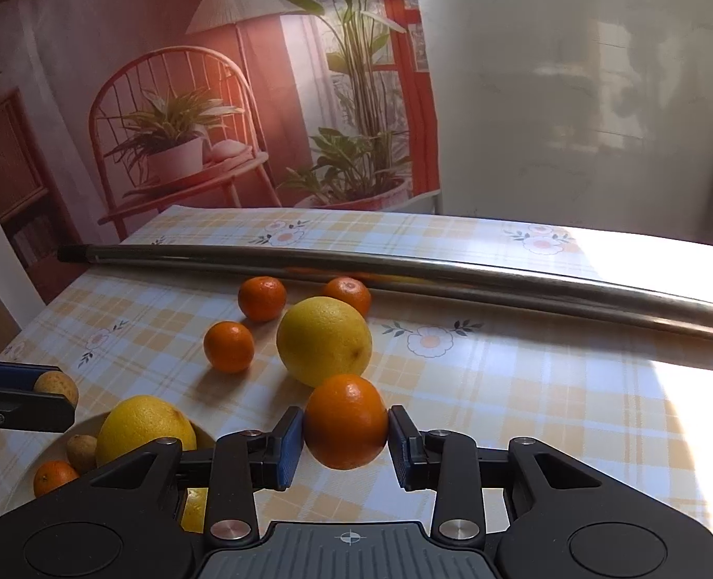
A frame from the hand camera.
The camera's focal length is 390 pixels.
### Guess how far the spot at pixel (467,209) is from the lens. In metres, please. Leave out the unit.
1.366

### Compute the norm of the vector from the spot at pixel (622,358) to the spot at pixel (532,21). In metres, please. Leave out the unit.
1.162

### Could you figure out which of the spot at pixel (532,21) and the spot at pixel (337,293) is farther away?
spot at pixel (532,21)

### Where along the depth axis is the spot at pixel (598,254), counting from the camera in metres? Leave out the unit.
0.309

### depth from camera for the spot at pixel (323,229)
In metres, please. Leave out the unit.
0.422

